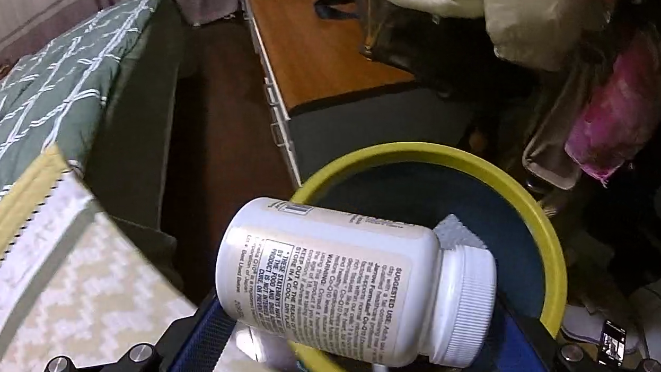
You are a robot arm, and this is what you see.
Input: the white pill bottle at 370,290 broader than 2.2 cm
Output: Yes.
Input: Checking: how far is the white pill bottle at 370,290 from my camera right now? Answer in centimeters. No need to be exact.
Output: 8 cm.
